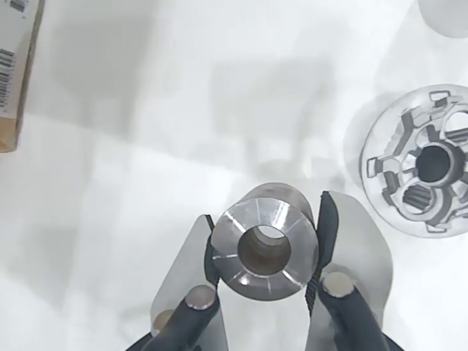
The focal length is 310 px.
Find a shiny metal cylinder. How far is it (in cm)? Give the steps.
Position in the image: (271, 221)
Endpoints: (213, 253), (315, 232)
Apparent size = √((315 - 213)² + (253 - 232)²) = 104 px
Physical size ≈ 3.6 cm
Depth = focal length · physical size / apparent size = 310 · 3.6 / 104 = 10.7 cm
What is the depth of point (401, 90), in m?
0.167
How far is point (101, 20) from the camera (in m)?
0.179
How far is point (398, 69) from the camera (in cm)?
16.5
